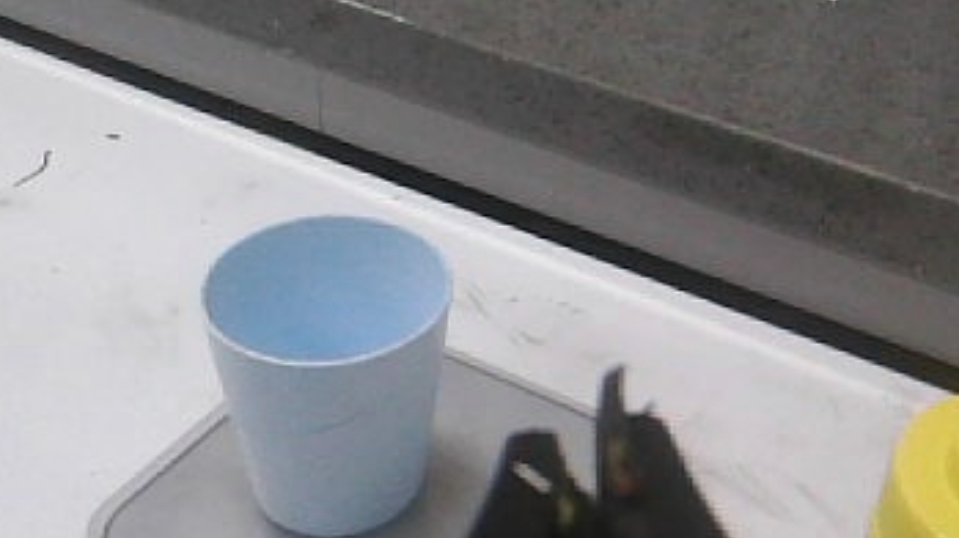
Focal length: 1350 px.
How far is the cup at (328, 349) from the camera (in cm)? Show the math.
True size ≈ 10.0 cm
Edges: (328, 218), (328, 536)
Size in pixels = 536 - 218 = 318 px
Depth = focal length · true size / size in pixels = 1350 · 10.0 / 318 = 42.5 cm
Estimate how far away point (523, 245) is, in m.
0.644
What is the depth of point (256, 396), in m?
0.391
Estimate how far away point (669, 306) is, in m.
0.610
